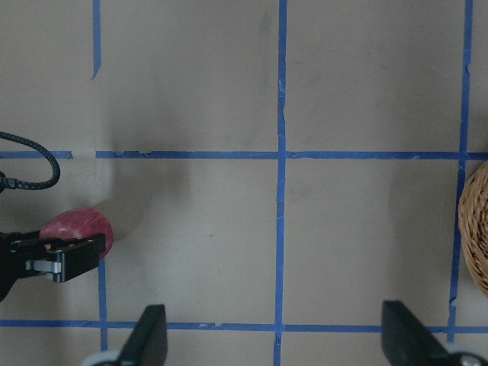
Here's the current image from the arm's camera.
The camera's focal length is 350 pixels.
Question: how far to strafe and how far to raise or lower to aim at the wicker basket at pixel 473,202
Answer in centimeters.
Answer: right 24.4, up 1.2

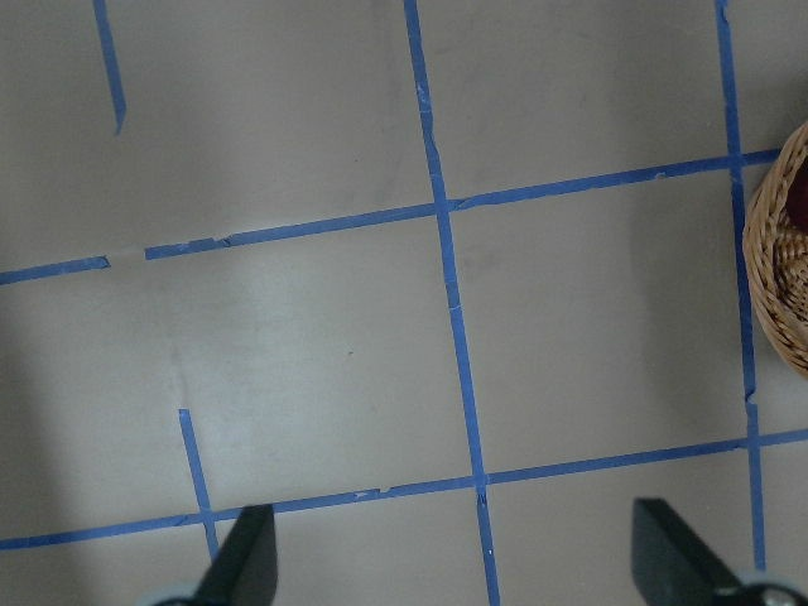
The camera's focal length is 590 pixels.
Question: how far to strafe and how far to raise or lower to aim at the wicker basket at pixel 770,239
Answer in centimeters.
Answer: right 23.7, up 7.7

